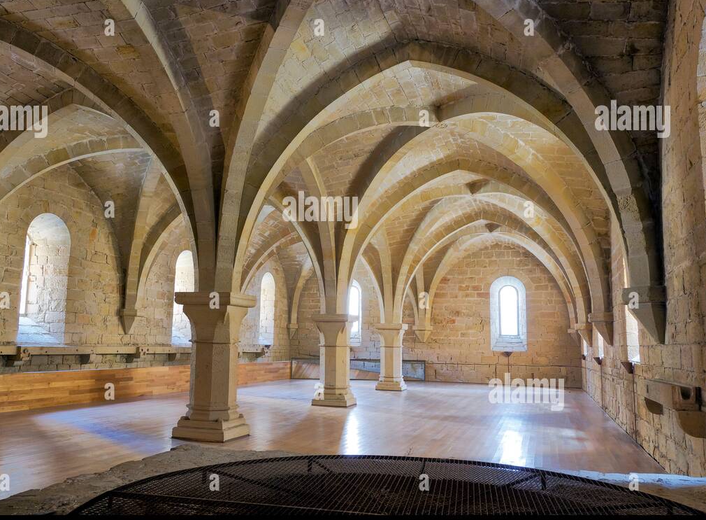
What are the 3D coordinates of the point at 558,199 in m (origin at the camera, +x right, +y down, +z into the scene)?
(2.86, -0.84, 8.47)

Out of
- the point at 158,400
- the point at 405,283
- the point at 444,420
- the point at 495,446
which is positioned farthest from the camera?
the point at 405,283

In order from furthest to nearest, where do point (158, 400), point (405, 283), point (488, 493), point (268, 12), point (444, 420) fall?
point (405, 283) > point (158, 400) > point (444, 420) > point (268, 12) > point (488, 493)

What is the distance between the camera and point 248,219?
6.58 metres

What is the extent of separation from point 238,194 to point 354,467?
13.4ft

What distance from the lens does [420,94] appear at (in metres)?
7.29

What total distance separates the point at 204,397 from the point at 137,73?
338 centimetres

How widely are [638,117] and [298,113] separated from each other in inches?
132

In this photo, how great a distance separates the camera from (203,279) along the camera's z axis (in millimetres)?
6358

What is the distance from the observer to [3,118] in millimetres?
7020

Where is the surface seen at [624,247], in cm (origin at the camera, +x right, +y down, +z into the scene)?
(227, -11, 514)

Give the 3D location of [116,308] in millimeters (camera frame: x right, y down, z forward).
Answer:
(-4540, 938, 11258)

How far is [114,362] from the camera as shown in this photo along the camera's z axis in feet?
37.1

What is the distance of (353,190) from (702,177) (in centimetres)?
616

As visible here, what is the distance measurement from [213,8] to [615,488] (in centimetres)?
461

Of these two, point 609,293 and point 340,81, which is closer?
point 340,81

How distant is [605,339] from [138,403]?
7.34 metres

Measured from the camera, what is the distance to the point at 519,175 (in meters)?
9.59

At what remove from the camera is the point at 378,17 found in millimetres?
5676

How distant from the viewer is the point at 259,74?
18.1 feet

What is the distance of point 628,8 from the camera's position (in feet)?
14.5

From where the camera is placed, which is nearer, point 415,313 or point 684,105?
point 684,105

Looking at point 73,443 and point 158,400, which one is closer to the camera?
point 73,443
